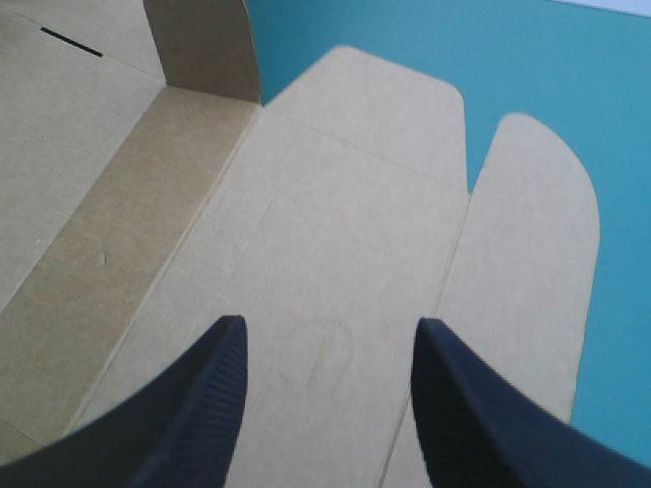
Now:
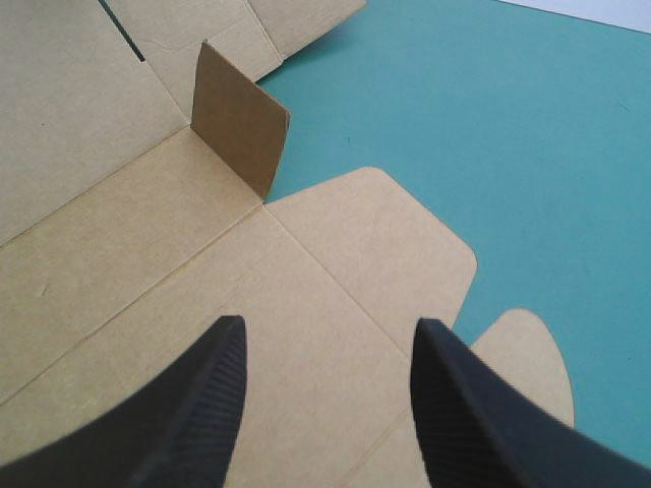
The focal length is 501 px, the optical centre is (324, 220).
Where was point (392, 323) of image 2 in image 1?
hidden
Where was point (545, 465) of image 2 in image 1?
on the gripper
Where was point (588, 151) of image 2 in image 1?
out of view
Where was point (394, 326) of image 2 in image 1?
hidden
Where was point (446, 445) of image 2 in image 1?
on the gripper
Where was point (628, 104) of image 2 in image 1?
out of view
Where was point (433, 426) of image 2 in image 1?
on the gripper
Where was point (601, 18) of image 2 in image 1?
out of view
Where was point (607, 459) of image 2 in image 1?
on the gripper
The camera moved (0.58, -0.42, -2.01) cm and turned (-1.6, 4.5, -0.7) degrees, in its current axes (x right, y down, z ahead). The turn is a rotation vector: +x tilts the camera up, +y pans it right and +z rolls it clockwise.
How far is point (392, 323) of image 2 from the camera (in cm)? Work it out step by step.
In image 1: hidden, so can't triangulate
Depth ≈ 37.1 cm
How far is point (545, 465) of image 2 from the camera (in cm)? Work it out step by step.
In image 1: it moves with the camera, so can't triangulate
Depth ≈ 6.5 cm
